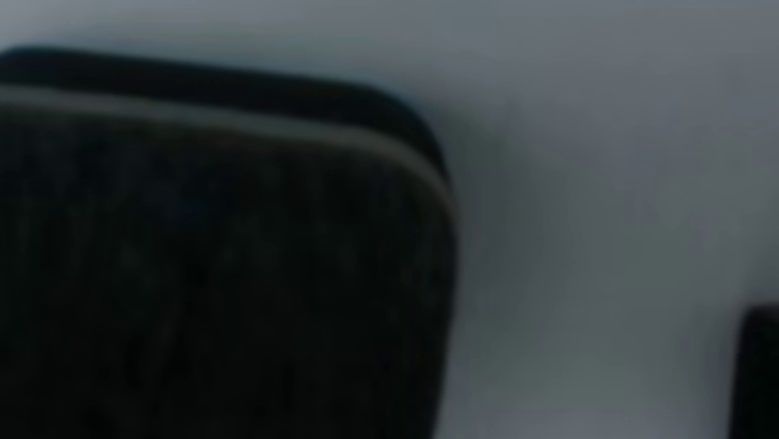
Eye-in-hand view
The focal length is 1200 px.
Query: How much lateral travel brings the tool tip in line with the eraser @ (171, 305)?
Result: 1.0 cm left
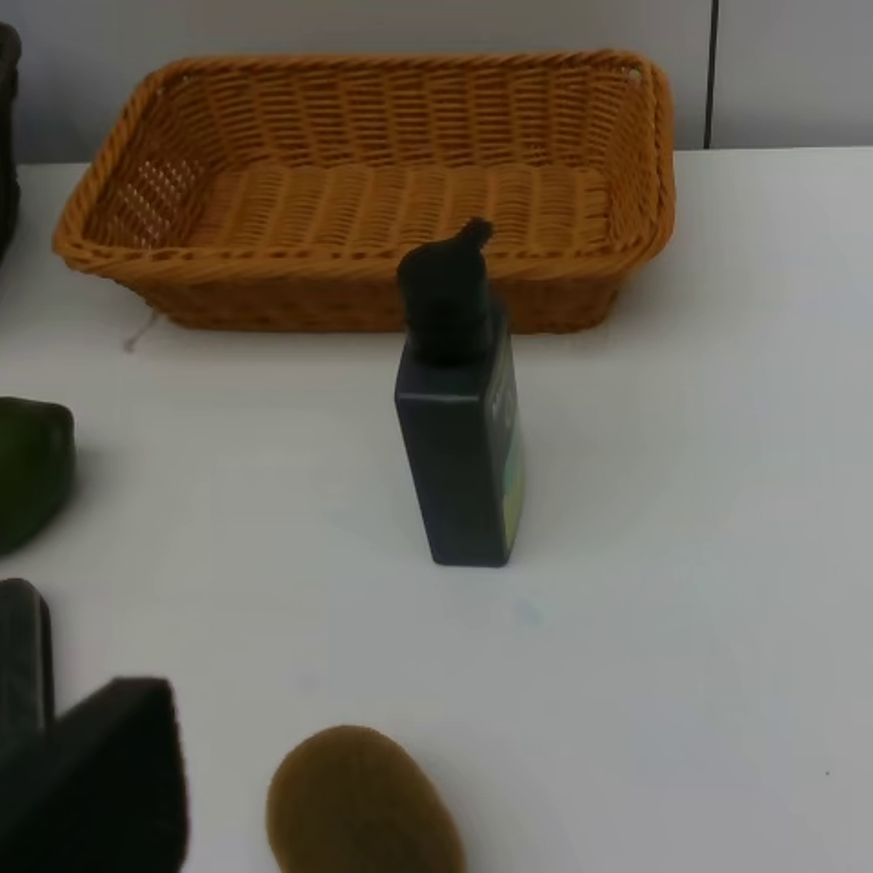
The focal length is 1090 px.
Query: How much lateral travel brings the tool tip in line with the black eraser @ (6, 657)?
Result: 21.2 cm left
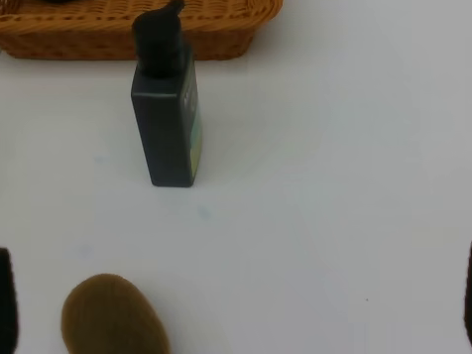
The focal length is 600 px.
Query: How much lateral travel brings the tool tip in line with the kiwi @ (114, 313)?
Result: 6.6 cm left
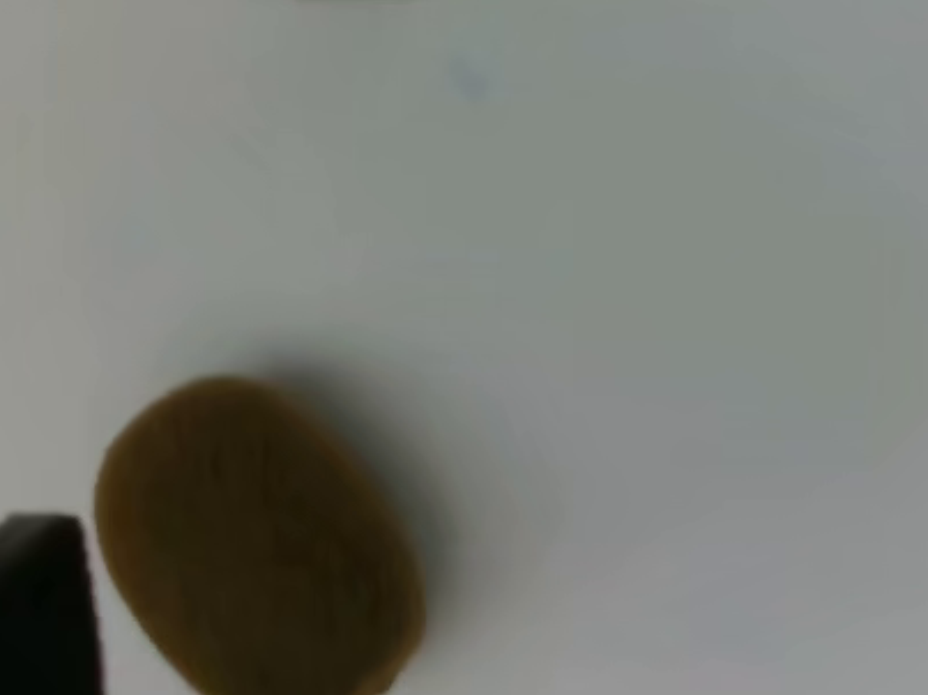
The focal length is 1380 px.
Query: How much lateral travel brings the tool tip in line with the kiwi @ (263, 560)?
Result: 6.9 cm left
